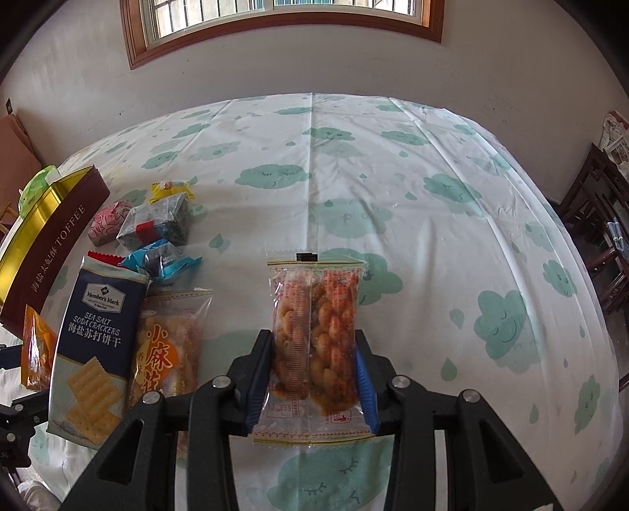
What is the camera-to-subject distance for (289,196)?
200mm

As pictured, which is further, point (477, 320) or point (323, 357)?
point (477, 320)

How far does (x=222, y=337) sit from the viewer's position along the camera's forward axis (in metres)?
0.131

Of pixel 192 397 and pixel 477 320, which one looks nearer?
pixel 192 397

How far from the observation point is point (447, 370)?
115 mm

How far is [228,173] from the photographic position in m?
0.227

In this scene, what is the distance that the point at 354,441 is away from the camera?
0.314 ft

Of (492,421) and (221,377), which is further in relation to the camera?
(221,377)

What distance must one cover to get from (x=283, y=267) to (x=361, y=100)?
44.4cm

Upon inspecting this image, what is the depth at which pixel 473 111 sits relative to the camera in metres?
0.823

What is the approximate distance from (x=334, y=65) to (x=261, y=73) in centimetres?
33.2

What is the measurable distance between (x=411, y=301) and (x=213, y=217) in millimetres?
165

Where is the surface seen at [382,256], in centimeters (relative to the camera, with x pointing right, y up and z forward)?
(5.0, 1.1, 16.1)

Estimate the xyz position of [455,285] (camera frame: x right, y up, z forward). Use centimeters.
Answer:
(10.2, -1.0, 14.6)

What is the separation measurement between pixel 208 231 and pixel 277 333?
0.369ft

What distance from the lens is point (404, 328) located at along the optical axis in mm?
131

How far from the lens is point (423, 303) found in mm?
140

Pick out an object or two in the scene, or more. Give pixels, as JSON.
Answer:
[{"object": "window", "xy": [283, 19]}]
